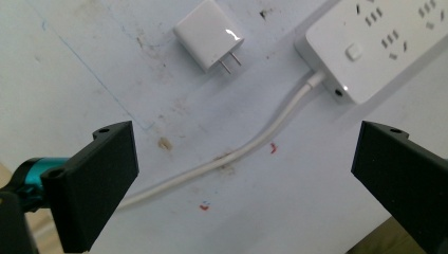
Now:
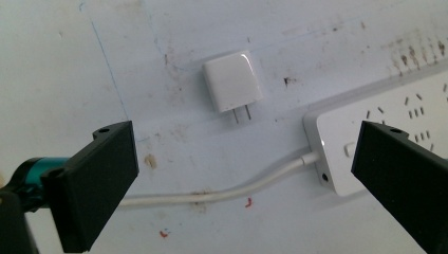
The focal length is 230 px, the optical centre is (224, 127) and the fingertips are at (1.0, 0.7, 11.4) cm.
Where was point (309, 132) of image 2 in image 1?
[305, 55]
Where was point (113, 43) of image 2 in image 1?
[86, 48]
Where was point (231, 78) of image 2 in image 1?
[205, 30]
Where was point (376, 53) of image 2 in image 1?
out of view
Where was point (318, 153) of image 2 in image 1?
[323, 72]
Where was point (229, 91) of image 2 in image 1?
[208, 43]
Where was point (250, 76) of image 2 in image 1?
[223, 20]
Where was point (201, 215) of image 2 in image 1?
[232, 177]
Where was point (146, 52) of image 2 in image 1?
[118, 43]
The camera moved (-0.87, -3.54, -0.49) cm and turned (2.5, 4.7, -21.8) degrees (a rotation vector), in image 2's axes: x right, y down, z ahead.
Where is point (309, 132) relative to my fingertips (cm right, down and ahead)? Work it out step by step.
In image 1: (305, 55)
Lens distortion: small
With the camera's turn undone = (305, 55) rotated by (-2.5, -4.7, 21.8) degrees = (302, 98)
Shift in y = 98 - 132 = -34 px
Pixels from centre = 98 - 127 = -29 px
Depth = (focal length * move down - pixels from centre * move ahead) / shift = (230 * (-3.54) - (-29) * (-0.49)) / (-34) = (-814.2 - 14.21) / (-34) = -828.41 / (-34) = 24.4 cm
Right of the camera = (x - centre x) * depth / focal length = (309 - 224) * 24.4 / 230 = 9.0 cm
Down from the camera = (y - centre y) * depth / focal length = (132 - 127) * 24.4 / 230 = 0.5 cm
From the fingertips = (right, down, depth) - fingertips = (9.0, 0.5, 24.4) - (1.0, 0.7, 11.4) = (8.0, -0.2, 13.0) cm
Between the fingers? no
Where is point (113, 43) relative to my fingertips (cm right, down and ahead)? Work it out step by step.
In image 1: (86, 48)
Lens distortion: small
With the camera's turn undone = (86, 48) rotated by (-2.5, -4.7, 21.8) degrees = (102, 5)
Shift in y = 5 - 43 = -38 px
Pixels from centre = 5 - 127 = -122 px
Depth = (focal length * move down - pixels from centre * move ahead) / shift = (230 * (-3.54) - (-122) * (-0.49)) / (-38) = (-814.2 - 59.78) / (-38) = -873.98 / (-38) = 23.0 cm
Right of the camera = (x - centre x) * depth / focal length = (113 - 224) * 23.0 / 230 = -11.1 cm
Down from the camera = (y - centre y) * depth / focal length = (43 - 127) * 23.0 / 230 = -8.4 cm
From the fingertips = (right, down, depth) - fingertips = (-11.1, -8.4, 23.0) - (1.0, 0.7, 11.4) = (-12.1, -9.1, 11.6) cm
Between the fingers? no
